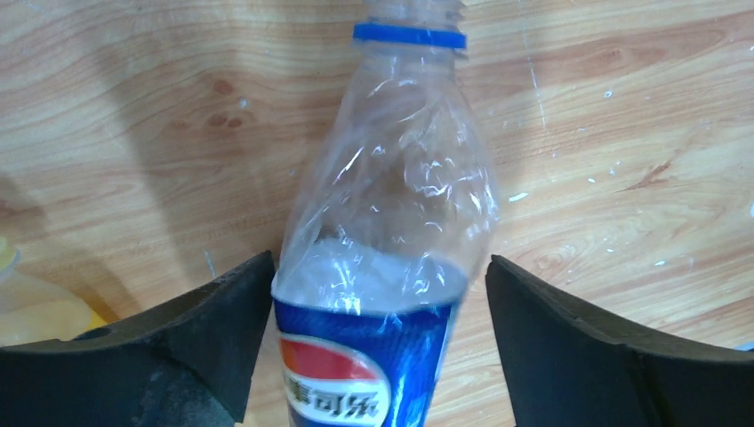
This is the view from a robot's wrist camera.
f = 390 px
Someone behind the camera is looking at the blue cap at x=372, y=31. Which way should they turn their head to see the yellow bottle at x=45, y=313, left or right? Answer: left
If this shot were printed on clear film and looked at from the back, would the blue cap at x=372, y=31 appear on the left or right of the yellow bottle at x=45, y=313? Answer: left
